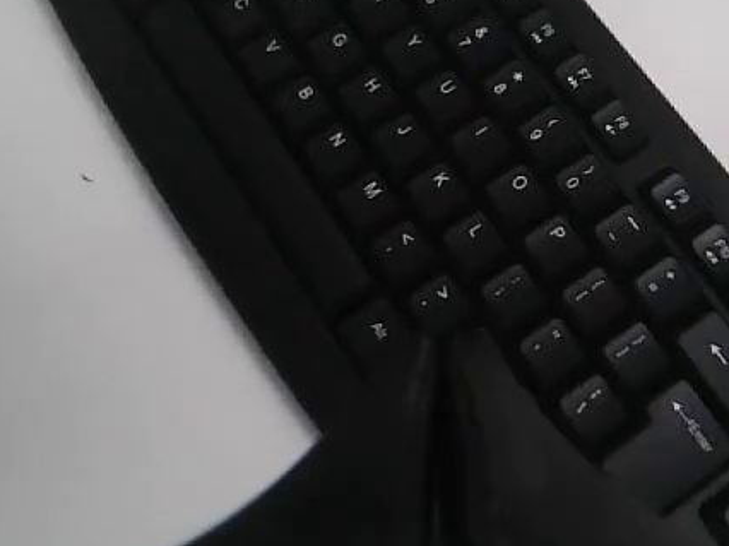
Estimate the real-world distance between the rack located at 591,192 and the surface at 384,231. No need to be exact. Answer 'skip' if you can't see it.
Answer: skip
